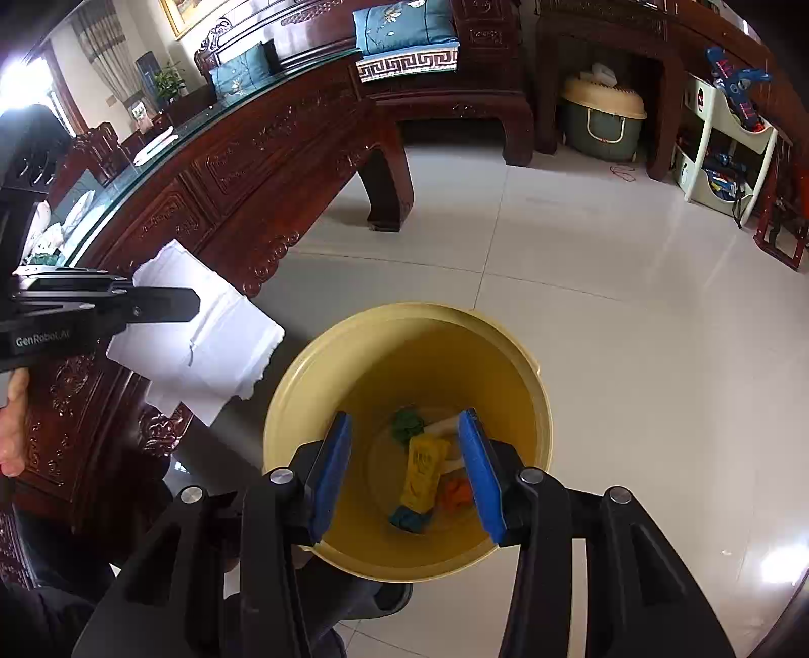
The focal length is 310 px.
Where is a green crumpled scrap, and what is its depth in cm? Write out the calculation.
Position in the image: (407, 425)
Edges: (392, 434), (419, 414)
Size in pixels = sqrt((419 - 392)**2 + (434 - 414)**2) = 34 px
Real size ~ 5.8 cm
Distance = focal length * real size / size in pixels = 310 * 5.8 / 34 = 52.9 cm
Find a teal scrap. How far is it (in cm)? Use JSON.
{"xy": [407, 522], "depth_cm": 43.9}
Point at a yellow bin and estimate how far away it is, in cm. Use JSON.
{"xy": [506, 355], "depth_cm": 30.0}
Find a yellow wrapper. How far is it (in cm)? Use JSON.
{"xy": [423, 471], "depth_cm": 44.3}
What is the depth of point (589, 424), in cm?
47.5
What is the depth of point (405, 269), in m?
0.750
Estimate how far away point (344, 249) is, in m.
0.841
